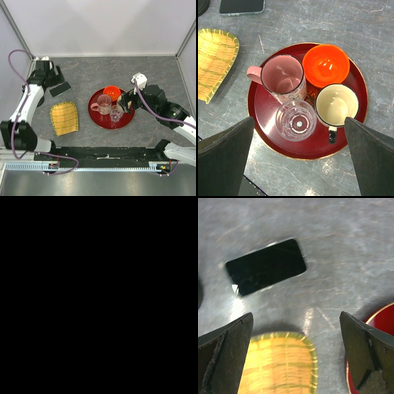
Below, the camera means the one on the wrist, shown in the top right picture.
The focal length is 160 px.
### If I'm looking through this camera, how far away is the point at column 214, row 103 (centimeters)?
Approximately 45.2 centimeters.

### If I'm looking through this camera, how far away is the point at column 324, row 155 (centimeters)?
Approximately 36.2 centimeters.

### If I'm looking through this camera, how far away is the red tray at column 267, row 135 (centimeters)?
Approximately 40.4 centimeters.

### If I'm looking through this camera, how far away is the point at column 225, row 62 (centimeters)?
Approximately 46.6 centimeters.

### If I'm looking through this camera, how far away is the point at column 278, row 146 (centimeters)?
Approximately 39.1 centimeters.

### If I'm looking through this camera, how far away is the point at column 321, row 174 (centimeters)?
Approximately 37.1 centimeters.

